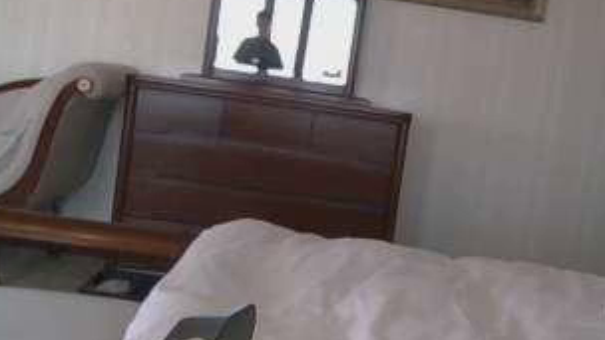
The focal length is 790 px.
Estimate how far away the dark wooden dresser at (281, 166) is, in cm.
320.0
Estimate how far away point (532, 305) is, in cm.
140.0
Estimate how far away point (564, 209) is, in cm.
388.1
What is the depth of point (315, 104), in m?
3.223
